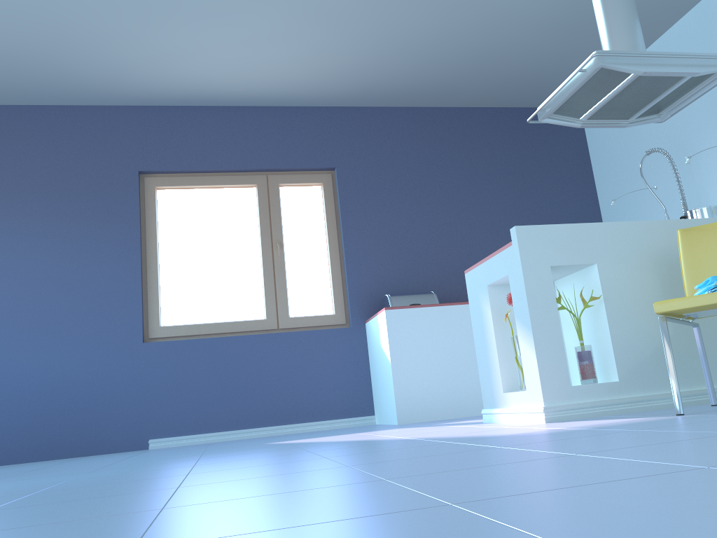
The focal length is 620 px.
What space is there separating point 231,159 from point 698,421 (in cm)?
376

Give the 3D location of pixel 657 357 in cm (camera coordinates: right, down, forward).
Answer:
(124, 37, 258)

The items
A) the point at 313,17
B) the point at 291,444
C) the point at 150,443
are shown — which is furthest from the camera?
the point at 150,443

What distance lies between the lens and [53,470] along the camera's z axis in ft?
8.88

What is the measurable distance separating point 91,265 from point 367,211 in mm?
2047

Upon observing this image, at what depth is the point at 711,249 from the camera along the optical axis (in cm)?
238

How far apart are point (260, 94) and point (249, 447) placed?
2.81 metres

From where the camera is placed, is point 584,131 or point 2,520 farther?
point 584,131

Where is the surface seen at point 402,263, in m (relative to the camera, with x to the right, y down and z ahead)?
(0.34, -0.05, 4.80)

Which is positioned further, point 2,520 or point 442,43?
point 442,43

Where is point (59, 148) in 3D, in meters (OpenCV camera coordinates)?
(-2.15, -0.87, 4.47)

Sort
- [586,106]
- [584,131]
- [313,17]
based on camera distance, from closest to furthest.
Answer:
[586,106]
[313,17]
[584,131]

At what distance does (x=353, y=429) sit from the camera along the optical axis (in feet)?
12.6

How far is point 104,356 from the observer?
421 cm

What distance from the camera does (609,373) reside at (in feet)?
8.44

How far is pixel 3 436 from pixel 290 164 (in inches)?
106

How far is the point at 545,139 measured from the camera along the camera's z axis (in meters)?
5.32

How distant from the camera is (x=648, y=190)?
15.3 ft

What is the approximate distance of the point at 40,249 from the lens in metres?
4.28

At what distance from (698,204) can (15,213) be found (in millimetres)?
4682

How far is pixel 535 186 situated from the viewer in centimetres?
519

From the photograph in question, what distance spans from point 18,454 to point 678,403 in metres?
3.83

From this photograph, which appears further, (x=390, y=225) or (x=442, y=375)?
(x=390, y=225)
